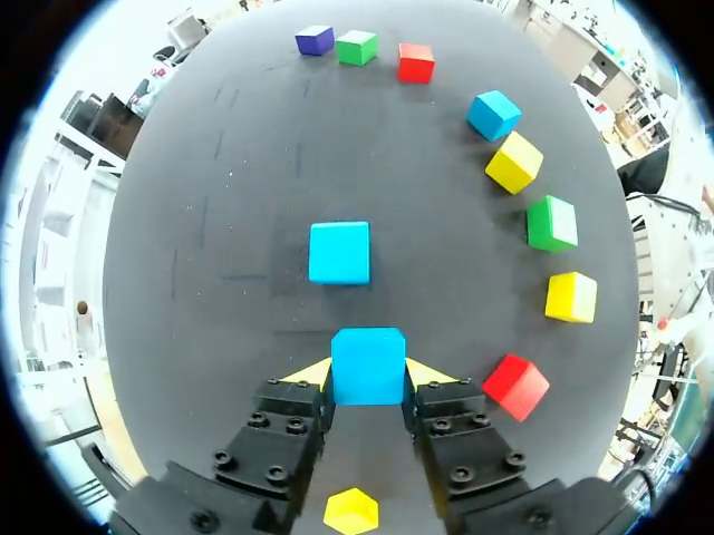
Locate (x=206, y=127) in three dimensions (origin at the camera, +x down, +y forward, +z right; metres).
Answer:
(-0.151, 0.166, -0.167)

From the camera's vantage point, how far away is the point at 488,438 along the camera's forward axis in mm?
51

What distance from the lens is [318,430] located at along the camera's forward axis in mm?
67

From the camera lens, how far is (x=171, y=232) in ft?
0.505

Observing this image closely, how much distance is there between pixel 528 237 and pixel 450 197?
0.068 m

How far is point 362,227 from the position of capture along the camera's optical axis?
0.388 feet

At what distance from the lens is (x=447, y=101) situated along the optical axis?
16.0 cm

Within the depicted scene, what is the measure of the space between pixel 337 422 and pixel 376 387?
7.2 centimetres

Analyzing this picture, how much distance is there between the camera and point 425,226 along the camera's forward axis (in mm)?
148

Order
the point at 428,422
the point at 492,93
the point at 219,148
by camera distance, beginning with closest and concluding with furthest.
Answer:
the point at 428,422
the point at 492,93
the point at 219,148

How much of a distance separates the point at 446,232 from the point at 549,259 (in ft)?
0.298

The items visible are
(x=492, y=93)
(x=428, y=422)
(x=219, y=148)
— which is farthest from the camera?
(x=219, y=148)

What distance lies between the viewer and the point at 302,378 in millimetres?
86

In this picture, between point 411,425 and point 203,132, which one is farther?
point 203,132

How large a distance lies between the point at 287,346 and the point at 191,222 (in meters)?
0.133

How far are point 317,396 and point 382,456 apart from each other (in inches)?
4.28

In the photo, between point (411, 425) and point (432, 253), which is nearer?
point (411, 425)

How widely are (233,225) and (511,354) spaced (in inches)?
8.66

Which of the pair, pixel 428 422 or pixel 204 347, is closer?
pixel 428 422

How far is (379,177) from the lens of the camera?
15.2 centimetres

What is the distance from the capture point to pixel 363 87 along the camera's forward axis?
16.3 centimetres

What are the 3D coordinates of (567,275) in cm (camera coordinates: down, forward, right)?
(0.2, 12.1, 14.0)

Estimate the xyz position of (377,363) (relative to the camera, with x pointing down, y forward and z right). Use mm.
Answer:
(38, 93, 4)
